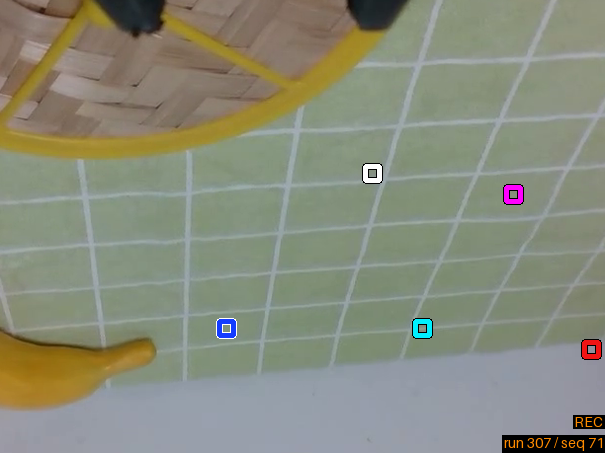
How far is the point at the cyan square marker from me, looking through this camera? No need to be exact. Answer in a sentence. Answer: The point at the cyan square marker lies at roughly 0.57 meters from the camera.
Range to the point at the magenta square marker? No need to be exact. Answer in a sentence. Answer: The camera is separated from the point at the magenta square marker by 0.46 meters.
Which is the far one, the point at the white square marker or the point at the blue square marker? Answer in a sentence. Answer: Out of the point at the white square marker and the point at the blue square marker, the one further from the camera is the point at the blue square marker.
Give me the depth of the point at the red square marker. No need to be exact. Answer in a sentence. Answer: Seen from the camera, the point at the red square marker lies at a depth of 0.62 meters.
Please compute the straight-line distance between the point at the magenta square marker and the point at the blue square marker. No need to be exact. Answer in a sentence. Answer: Taking depth into account, the point at the magenta square marker and the point at the blue square marker are 0.18 meters apart.
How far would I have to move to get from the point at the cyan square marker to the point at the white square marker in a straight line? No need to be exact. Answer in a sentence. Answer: The direct distance between the point at the cyan square marker and the point at the white square marker works out to 0.17 meters.
